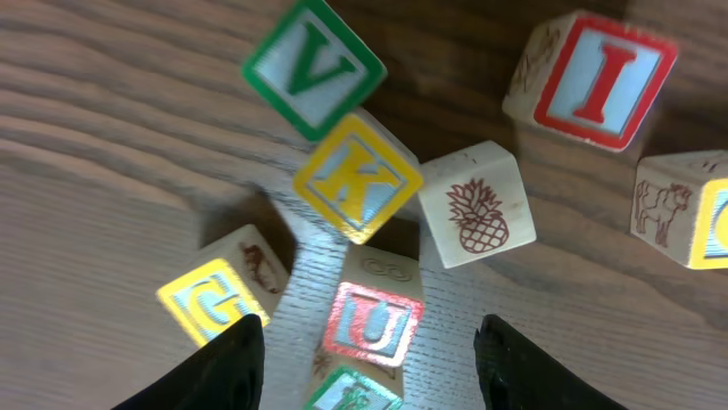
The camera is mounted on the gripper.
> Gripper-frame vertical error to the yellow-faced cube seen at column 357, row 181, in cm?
3 up
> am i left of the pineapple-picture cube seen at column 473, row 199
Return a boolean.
true
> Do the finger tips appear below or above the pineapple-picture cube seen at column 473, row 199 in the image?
below
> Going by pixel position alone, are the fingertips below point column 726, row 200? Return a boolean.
true
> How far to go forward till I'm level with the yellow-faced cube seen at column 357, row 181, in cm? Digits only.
3
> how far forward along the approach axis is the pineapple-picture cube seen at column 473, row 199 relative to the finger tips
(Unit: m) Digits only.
0.03
